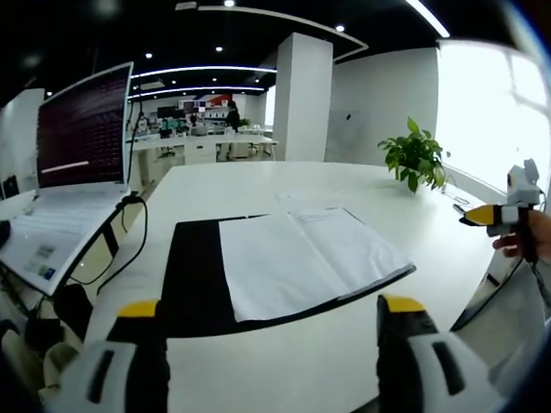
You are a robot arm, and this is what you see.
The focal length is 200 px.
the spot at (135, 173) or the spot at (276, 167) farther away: The spot at (135, 173).
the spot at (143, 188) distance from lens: 2.57 m.
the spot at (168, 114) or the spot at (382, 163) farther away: The spot at (168, 114).
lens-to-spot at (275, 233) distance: 0.44 m.
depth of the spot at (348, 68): 3.02 m.
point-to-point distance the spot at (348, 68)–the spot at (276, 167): 3.57 m.
